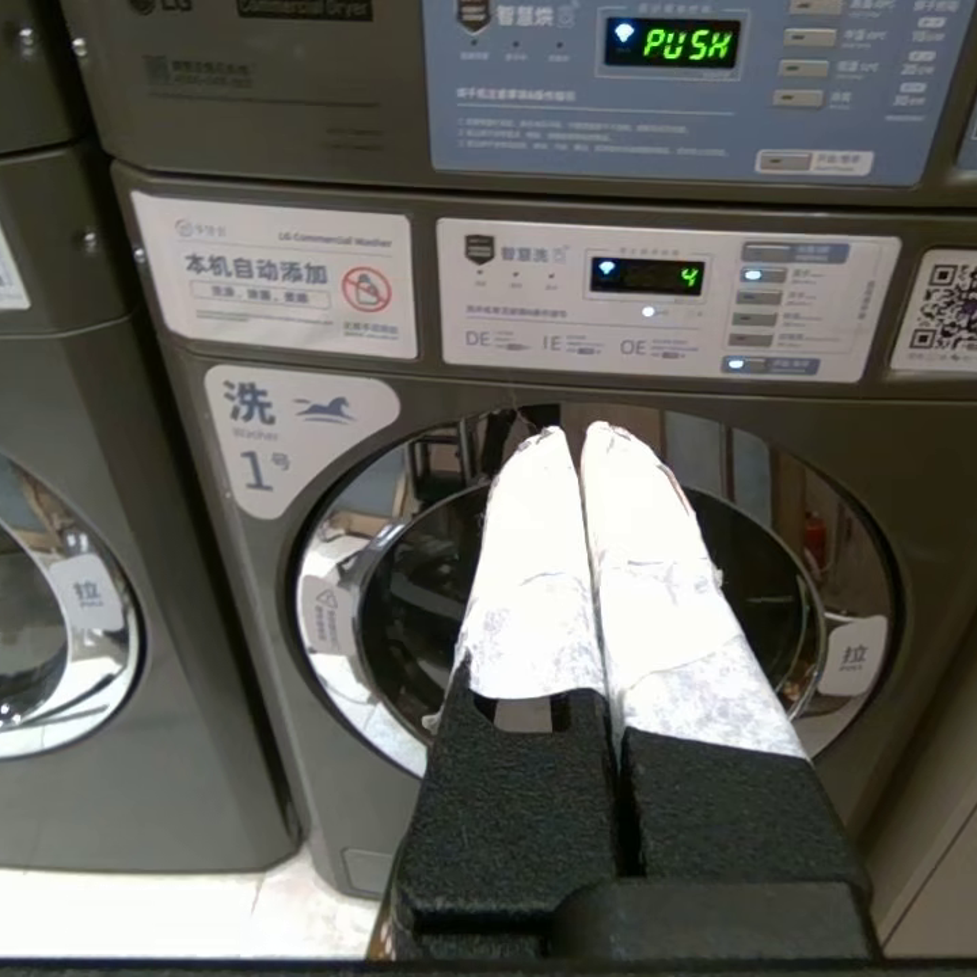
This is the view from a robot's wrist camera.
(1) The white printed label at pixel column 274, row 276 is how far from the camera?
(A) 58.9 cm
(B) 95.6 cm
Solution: A
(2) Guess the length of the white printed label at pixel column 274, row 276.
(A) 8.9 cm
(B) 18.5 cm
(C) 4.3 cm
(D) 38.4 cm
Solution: B
